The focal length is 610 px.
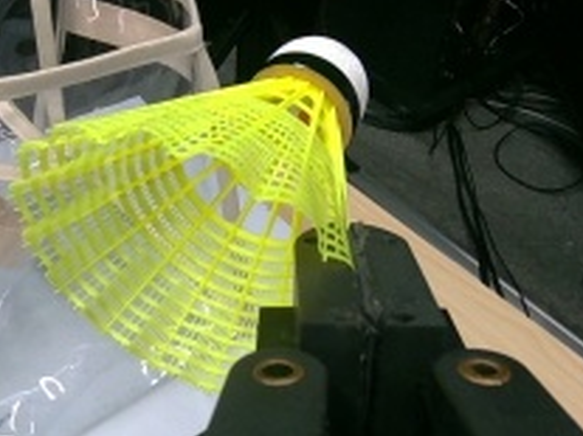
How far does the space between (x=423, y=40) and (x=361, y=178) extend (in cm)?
41.0

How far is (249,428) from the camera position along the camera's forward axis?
62 millimetres

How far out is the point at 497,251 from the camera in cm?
143.2

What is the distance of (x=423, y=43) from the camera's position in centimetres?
164.4

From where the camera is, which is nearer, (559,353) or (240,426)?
(240,426)

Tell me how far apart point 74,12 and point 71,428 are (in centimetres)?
26.8

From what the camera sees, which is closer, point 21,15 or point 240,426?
point 240,426

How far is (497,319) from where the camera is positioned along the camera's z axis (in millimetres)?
468

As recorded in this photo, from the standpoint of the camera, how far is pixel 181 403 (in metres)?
0.37

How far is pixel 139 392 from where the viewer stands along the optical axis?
371 millimetres

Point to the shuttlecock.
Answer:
(192, 223)

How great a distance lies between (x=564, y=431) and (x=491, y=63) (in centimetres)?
194.7

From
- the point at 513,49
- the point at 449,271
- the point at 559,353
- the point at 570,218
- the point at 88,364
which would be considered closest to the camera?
the point at 88,364

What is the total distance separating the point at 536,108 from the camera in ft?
6.22

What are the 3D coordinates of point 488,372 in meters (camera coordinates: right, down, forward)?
(0.024, 0.019, 0.073)

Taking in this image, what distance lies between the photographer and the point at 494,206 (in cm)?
155.0

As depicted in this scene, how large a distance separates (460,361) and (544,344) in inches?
16.70

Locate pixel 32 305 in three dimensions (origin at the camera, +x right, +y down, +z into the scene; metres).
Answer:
(-0.175, 0.059, 0.411)
